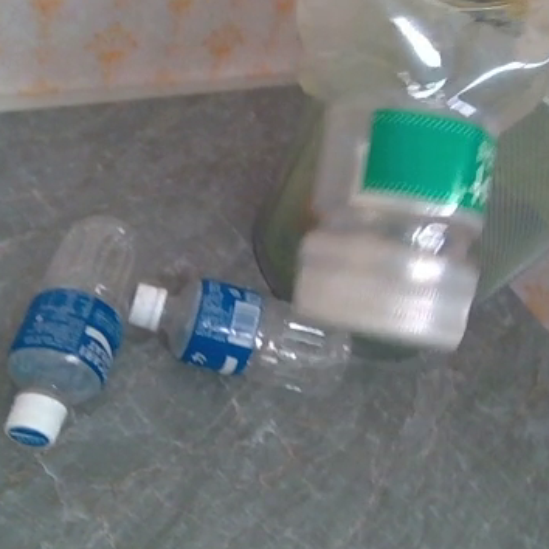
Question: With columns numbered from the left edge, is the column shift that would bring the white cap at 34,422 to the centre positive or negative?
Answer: positive

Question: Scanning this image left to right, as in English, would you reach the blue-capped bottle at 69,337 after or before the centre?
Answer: before

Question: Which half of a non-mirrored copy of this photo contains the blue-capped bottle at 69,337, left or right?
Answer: left

